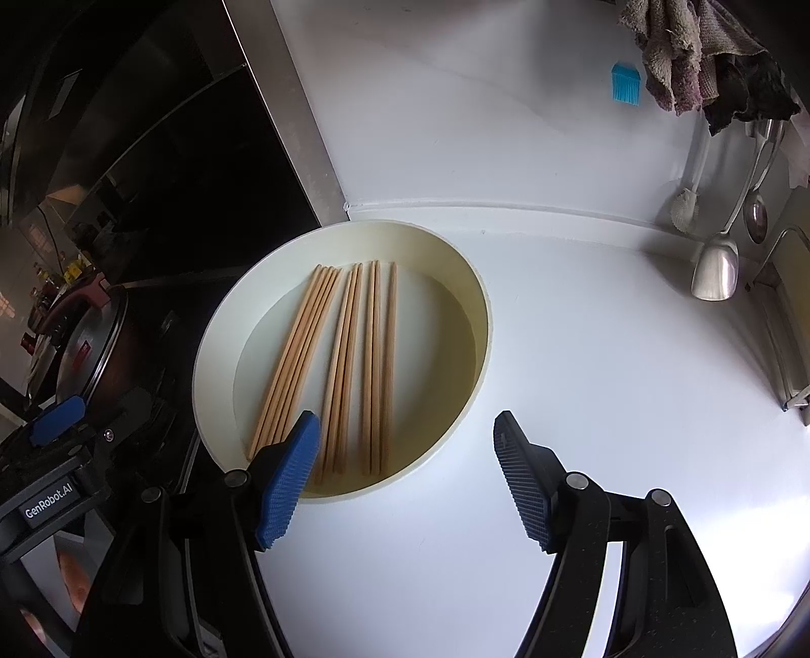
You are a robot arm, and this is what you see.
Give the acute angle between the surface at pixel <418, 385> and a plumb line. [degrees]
89
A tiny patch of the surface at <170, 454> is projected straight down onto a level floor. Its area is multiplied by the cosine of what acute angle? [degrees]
3
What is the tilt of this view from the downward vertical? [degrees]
36
